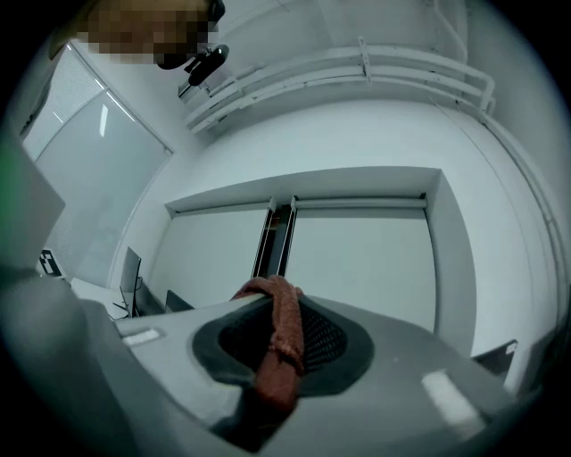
From where this photo was taken, how far away is the spot at <355, 142>? In meters, please. Digits only. -> 0.586
quick q: the spot at <349, 180> under 0.3 m from the cam? Yes or no? -> No
How far is the spot at <258, 153> located from the spot at <312, 245>? In meters, please. Digits only. -> 0.705
Depth to the spot at <258, 153>, please. In meters, please. Digits only. -> 0.852
